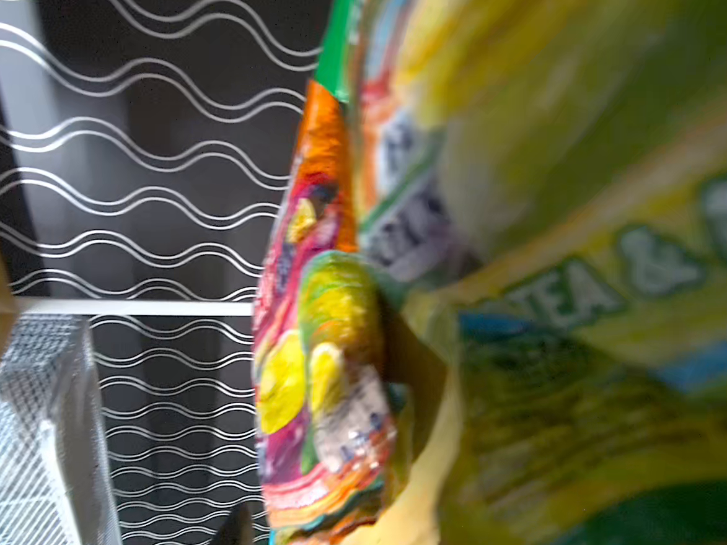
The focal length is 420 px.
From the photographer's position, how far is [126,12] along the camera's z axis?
23.8 cm

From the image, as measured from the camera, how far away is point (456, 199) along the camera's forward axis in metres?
0.051

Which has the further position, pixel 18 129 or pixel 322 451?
pixel 18 129

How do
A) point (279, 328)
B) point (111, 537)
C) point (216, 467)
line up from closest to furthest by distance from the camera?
point (279, 328), point (111, 537), point (216, 467)

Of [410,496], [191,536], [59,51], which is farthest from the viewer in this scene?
[191,536]

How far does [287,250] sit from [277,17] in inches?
6.84

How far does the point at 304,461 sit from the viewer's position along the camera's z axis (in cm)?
12.9

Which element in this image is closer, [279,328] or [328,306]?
[328,306]

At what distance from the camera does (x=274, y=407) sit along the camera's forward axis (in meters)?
0.157

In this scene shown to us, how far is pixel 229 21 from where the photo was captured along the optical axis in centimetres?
25.2

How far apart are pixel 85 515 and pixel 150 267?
0.190m

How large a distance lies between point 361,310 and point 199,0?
22.7 cm

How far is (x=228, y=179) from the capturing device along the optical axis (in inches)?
12.19

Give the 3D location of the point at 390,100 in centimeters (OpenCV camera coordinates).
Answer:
(0.4, -2.5, 6.5)

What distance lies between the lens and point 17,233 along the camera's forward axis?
29.8 cm

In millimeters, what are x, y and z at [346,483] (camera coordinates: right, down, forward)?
(-5, 55, 112)

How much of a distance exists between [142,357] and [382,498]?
0.363 m

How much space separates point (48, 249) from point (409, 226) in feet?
1.165

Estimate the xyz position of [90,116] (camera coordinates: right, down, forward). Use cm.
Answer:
(-17.7, -9.4, 26.5)

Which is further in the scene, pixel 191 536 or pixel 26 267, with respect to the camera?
pixel 191 536

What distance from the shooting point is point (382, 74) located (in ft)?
0.227

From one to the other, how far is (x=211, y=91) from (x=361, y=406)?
0.798 ft

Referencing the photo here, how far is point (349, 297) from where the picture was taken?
0.369 ft
